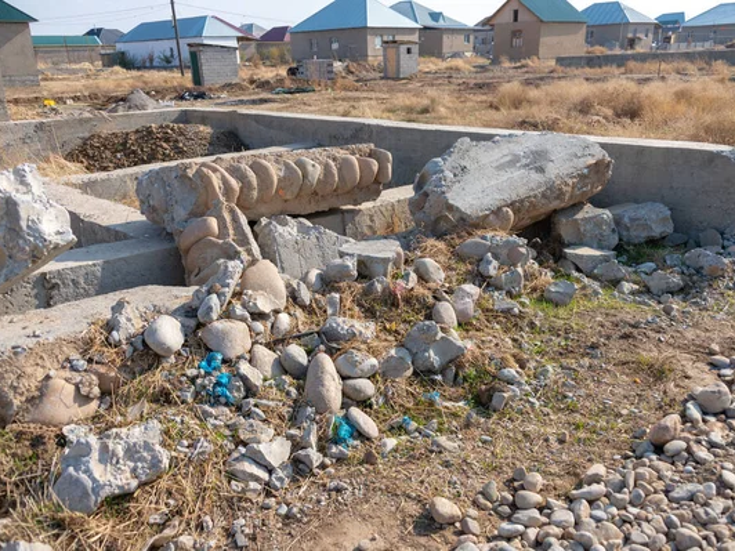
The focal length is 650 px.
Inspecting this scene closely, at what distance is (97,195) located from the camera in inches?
260

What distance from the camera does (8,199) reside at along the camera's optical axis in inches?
118

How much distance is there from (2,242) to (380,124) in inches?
191

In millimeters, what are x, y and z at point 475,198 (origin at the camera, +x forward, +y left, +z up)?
(4855, -810, 578)

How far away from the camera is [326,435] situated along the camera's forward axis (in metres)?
2.93

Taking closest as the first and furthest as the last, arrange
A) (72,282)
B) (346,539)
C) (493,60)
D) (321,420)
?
1. (346,539)
2. (321,420)
3. (72,282)
4. (493,60)

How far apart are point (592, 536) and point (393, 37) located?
40.9 m

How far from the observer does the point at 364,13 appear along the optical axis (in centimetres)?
4100

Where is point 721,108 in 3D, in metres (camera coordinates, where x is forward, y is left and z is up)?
(9.98, -5.43, 2.56)

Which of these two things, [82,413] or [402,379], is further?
[402,379]

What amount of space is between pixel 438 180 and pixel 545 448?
2.53 metres

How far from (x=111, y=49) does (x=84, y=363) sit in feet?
223

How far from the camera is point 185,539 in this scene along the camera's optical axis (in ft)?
7.88

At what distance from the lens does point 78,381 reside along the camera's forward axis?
285 centimetres

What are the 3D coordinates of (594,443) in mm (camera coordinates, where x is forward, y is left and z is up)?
(2952, -1031, -764)

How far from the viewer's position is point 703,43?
54087 mm

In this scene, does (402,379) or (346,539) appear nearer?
(346,539)

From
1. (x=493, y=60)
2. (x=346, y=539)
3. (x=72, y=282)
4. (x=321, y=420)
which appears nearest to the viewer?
(x=346, y=539)

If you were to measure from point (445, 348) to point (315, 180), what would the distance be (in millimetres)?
2288

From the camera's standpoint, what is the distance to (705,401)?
311 cm

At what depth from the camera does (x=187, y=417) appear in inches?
112

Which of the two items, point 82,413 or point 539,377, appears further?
point 539,377

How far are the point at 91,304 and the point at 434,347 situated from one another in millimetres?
1820
